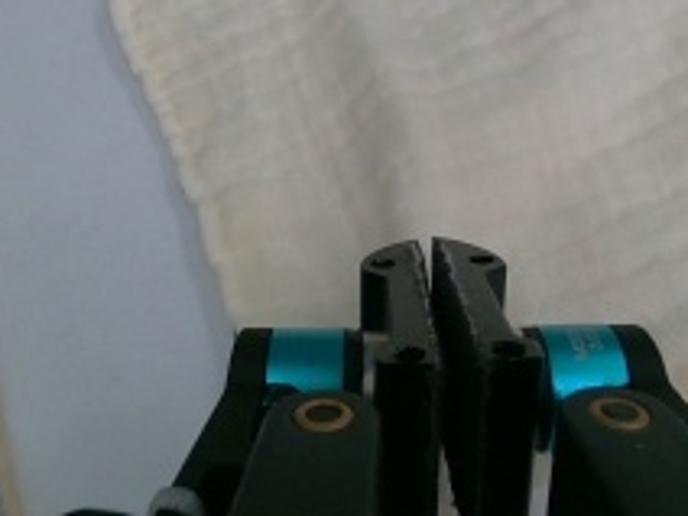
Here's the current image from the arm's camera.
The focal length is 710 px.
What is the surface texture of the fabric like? It looks soft and slightly crinkled, with a fine woven texture.
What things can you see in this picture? A black and teal gripper, a cream cloth and a pale surface.
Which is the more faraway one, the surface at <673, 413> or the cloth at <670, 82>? cloth at <670, 82>
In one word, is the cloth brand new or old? Unknown
